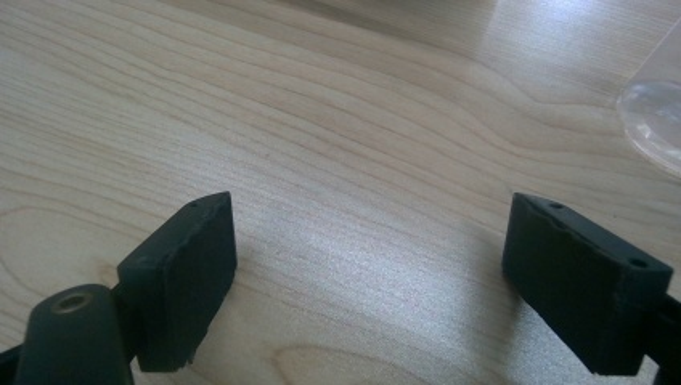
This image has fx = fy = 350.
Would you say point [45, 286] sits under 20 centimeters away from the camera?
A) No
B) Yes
B
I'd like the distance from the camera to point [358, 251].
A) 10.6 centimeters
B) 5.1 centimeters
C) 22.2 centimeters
A
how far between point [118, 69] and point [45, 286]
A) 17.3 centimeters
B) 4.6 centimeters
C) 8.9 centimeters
C
